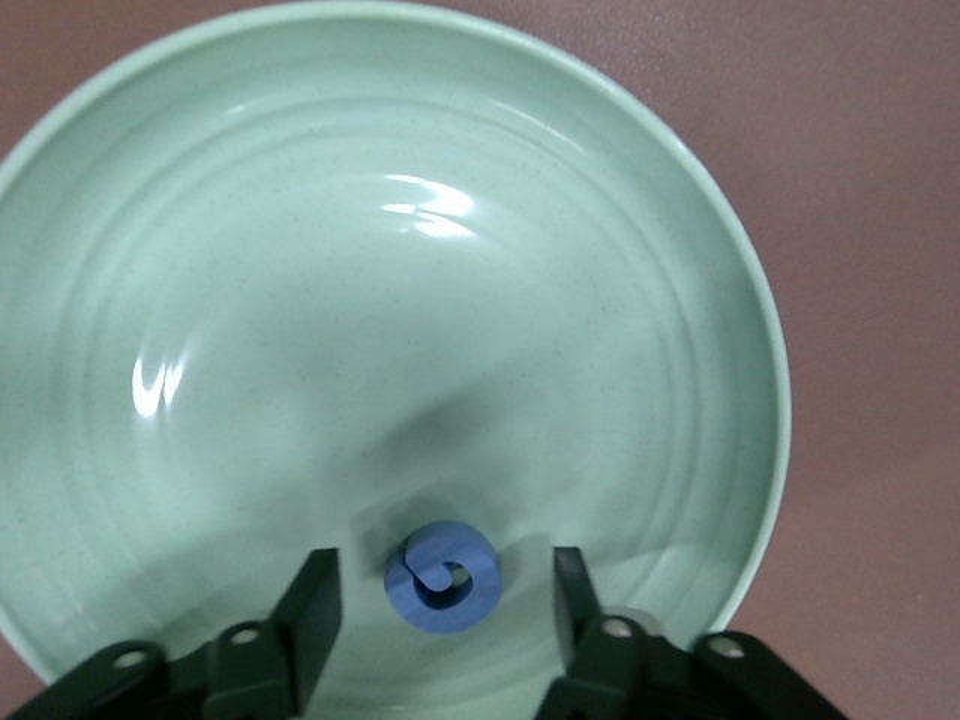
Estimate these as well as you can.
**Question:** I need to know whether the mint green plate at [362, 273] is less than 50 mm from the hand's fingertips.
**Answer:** no

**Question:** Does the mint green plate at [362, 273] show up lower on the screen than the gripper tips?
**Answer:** no

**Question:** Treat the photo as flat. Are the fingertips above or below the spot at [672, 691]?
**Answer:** above

